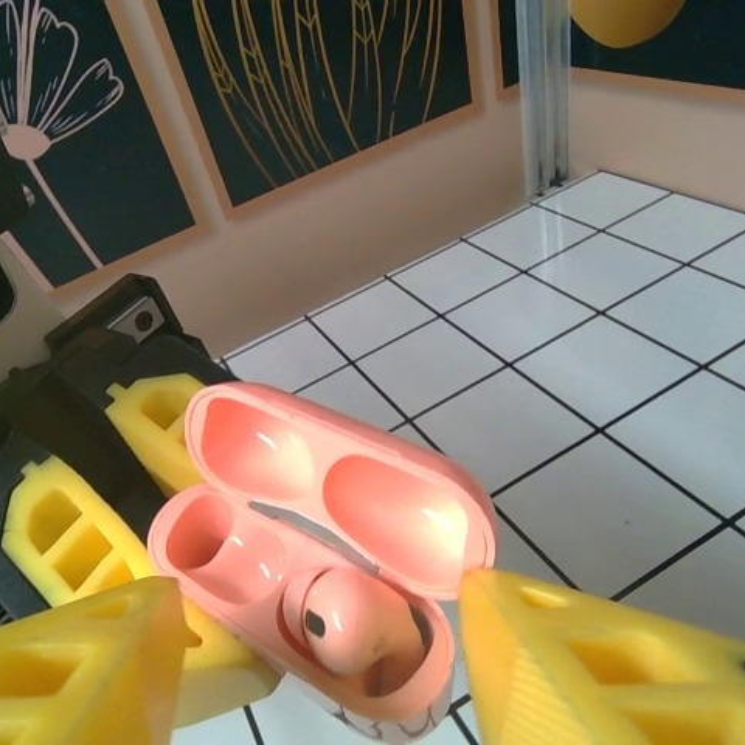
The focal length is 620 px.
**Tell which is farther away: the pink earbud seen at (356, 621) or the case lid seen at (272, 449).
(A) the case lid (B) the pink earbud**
(A)

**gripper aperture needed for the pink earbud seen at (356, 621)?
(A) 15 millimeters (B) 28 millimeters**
(A)

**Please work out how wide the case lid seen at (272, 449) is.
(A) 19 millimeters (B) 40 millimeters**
(A)

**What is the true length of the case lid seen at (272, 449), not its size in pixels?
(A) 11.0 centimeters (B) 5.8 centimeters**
(B)

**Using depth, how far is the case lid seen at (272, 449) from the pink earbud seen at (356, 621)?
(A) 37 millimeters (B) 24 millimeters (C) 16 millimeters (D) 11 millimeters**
(A)

